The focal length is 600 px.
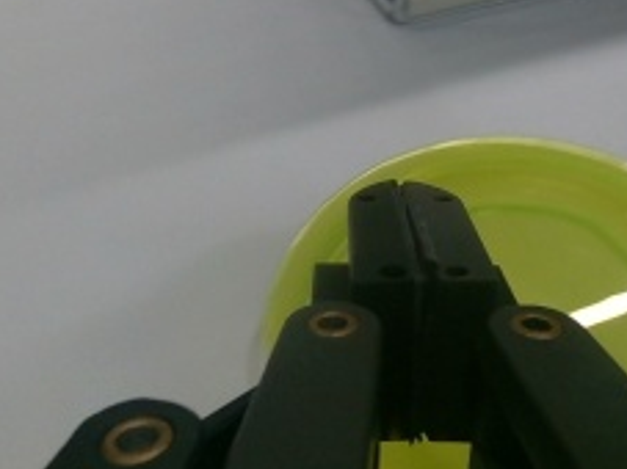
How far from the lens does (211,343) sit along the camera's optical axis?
18.6 centimetres

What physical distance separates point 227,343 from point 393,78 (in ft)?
0.454

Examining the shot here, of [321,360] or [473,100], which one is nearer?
[321,360]

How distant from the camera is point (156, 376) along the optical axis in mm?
180

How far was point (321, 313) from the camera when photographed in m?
0.081

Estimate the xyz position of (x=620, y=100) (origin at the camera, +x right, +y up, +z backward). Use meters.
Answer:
(0.133, 0.058, -0.250)

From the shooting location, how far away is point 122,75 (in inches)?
10.24

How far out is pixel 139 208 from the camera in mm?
219

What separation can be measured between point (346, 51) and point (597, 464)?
0.790 feet

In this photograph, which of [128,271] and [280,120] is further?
[280,120]

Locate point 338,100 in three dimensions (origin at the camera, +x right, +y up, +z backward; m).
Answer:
(0.011, 0.056, -0.250)

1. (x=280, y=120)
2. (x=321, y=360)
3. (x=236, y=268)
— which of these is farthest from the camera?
(x=280, y=120)

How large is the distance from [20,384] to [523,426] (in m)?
0.161

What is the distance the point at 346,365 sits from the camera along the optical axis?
0.070 m

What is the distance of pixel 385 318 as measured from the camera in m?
0.087

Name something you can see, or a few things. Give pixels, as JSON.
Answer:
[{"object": "plate", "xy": [603, 263]}]

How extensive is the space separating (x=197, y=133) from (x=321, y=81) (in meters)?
0.058

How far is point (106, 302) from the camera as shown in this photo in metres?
0.196
